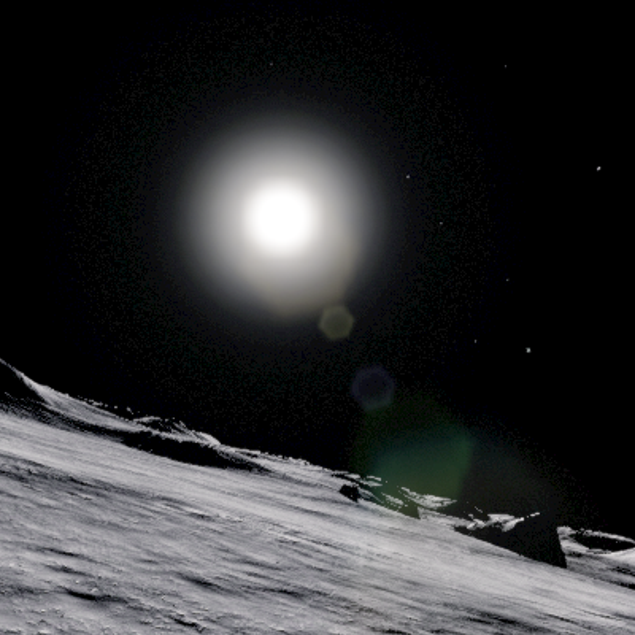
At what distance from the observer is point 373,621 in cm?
919

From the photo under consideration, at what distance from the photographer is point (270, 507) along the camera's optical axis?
27771 millimetres

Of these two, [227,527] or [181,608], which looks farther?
[227,527]

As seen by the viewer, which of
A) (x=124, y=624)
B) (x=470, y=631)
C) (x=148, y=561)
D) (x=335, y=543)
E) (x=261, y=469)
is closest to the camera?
(x=124, y=624)

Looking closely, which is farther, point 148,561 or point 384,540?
point 384,540

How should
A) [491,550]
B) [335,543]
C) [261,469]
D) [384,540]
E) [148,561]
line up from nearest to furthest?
1. [148,561]
2. [335,543]
3. [384,540]
4. [491,550]
5. [261,469]

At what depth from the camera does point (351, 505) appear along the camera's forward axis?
50644 mm

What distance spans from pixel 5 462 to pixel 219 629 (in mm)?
14578

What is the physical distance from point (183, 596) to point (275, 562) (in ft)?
16.4

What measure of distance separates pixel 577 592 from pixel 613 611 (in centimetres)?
451

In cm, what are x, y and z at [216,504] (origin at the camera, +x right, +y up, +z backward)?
(-436, -847, -2229)

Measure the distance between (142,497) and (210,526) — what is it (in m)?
3.80

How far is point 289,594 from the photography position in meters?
9.65

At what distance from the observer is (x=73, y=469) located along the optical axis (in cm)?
2141

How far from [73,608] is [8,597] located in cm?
74

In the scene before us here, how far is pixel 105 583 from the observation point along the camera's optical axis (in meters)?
7.61

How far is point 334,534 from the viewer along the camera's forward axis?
2250cm

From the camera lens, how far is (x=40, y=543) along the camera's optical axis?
8.90 meters

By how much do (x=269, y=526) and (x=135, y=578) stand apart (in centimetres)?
1181

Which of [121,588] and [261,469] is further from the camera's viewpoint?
[261,469]

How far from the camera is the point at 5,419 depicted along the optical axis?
43958 mm

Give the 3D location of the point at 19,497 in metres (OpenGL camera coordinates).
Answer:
(-7.11, -4.48, -12.50)

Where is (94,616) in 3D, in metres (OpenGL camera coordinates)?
(-2.72, -3.75, -6.22)
